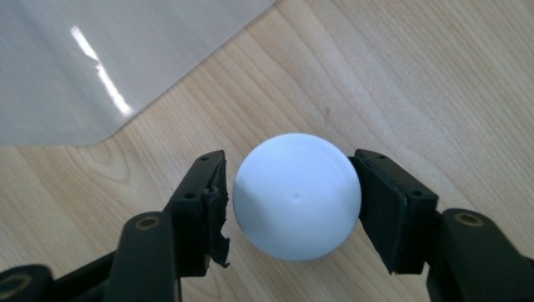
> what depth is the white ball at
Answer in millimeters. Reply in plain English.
The camera is 83 mm from the white ball.
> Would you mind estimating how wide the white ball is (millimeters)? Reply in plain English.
Somewhere near 39 mm.
